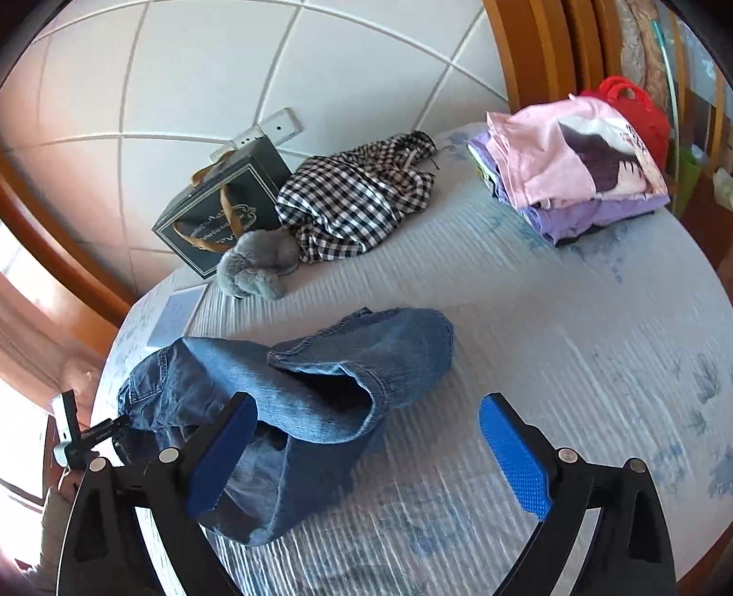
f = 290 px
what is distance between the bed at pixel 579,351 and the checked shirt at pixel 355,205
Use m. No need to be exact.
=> 0.35m
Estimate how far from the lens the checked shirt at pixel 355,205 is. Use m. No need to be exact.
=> 0.41m
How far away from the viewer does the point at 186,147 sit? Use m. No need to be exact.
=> 0.60m
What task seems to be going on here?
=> Someone seems to be handling clothes on a bed with grippers, probably to fold them.
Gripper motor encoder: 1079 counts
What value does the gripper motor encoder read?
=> 1079 counts
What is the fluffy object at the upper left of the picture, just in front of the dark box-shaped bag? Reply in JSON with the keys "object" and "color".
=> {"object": "plush toy", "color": "grey"}
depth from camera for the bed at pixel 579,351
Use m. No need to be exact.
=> 0.23m
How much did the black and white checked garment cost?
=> I can't tell what it cost from a photo.
